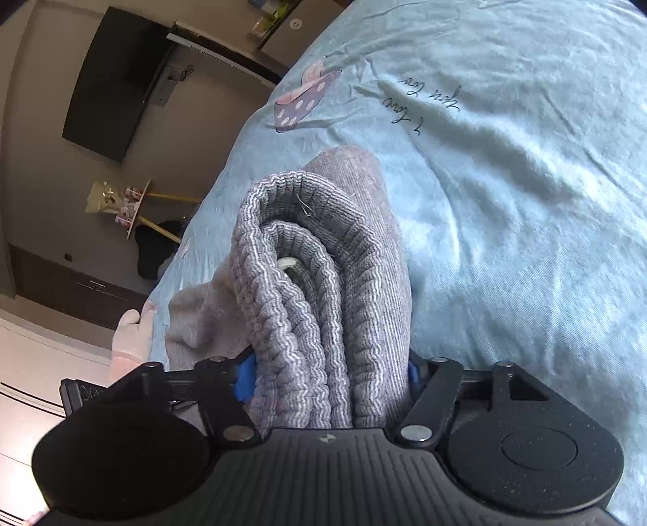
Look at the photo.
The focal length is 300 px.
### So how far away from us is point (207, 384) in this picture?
3.1 in

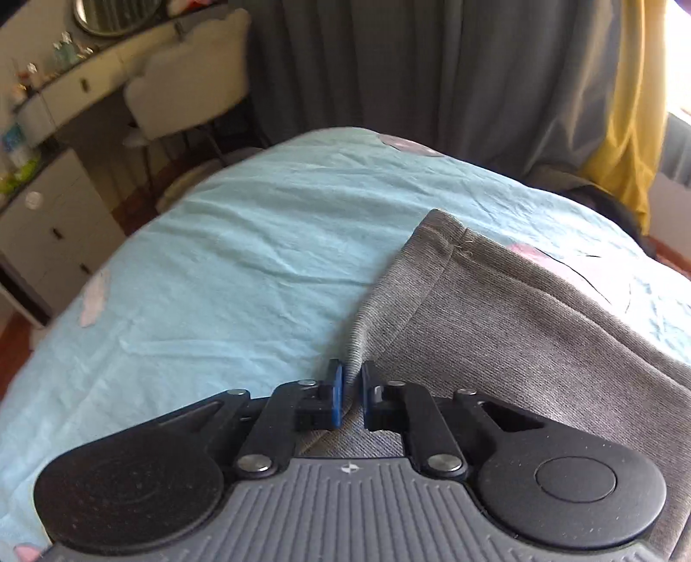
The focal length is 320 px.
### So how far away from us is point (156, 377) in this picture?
6.1 in

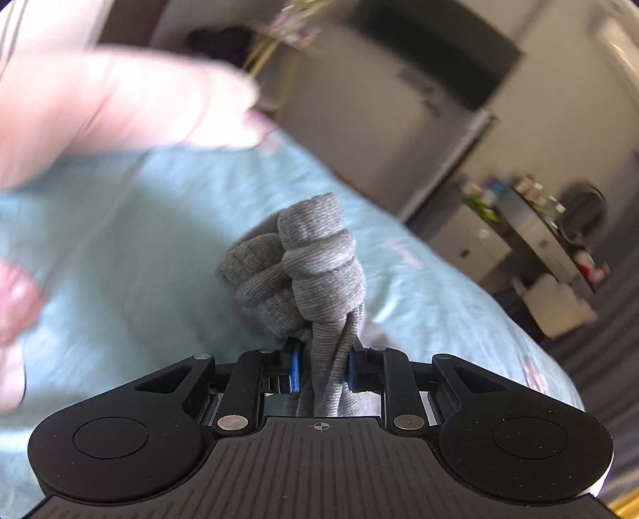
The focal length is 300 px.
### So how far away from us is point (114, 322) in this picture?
7.4 in

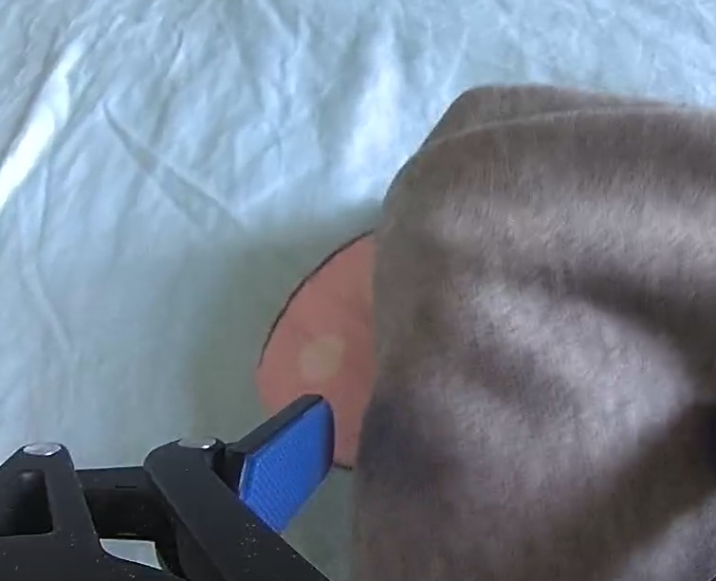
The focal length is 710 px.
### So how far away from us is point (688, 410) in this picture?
5.2 in

